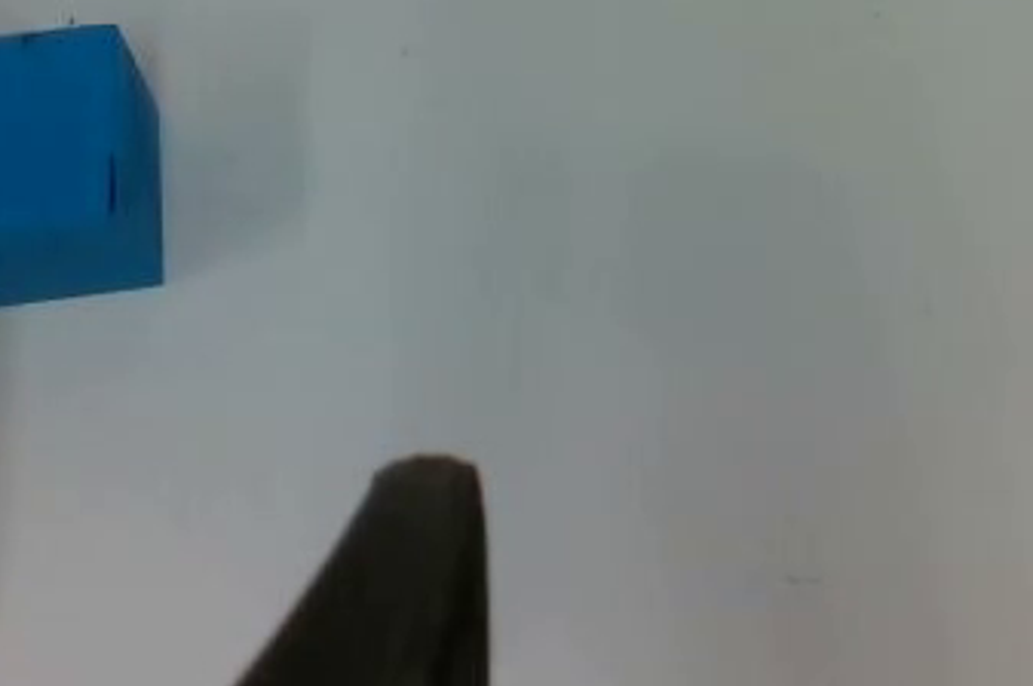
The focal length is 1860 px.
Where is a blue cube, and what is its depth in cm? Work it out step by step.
Location: (29, 185)
Edge pixels: (11, 38), (41, 297)
Span in the image = sqrt((41 - 11)^2 + (297 - 38)^2) = 261 px
Actual span: about 6.5 cm
Depth = focal length * actual span / span in the image = 1860 * 6.5 / 261 = 46.3 cm
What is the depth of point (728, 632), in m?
0.427
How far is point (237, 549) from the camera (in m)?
0.439
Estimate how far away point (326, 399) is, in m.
0.455
